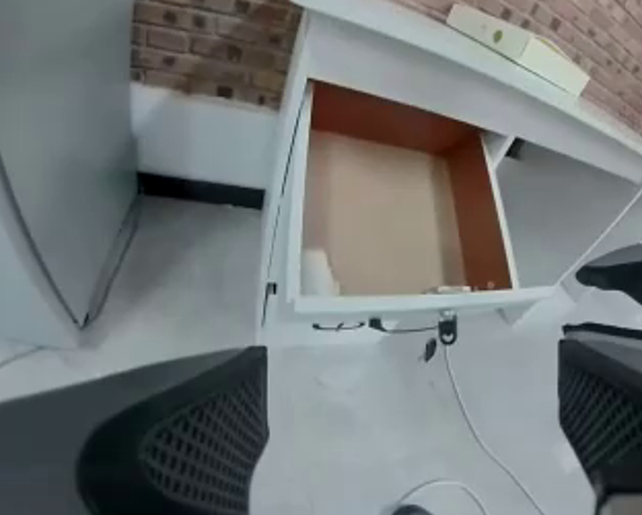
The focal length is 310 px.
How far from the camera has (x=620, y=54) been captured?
2.220 ft

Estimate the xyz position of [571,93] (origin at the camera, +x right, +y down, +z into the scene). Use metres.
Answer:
(0.552, -0.363, 0.490)

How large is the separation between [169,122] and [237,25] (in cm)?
34.0

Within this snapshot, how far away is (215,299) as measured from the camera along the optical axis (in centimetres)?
86.9

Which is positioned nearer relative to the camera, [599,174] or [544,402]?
[599,174]

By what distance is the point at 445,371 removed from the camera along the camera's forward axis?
2.744 feet

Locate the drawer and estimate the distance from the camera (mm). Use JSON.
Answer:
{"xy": [387, 219], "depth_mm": 461}

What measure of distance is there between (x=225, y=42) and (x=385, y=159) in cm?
60.2

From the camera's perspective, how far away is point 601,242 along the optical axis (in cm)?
76.6

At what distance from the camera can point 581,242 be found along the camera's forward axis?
0.694m

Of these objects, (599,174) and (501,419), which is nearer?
(599,174)

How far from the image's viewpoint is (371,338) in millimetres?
826

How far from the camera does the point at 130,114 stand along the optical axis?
82.5cm

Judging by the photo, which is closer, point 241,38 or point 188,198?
point 241,38

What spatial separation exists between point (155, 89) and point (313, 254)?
2.554 feet

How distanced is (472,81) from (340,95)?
0.579 ft

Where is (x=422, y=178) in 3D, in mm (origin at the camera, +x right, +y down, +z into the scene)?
(168, -132, 494)

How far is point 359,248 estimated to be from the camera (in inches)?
17.24
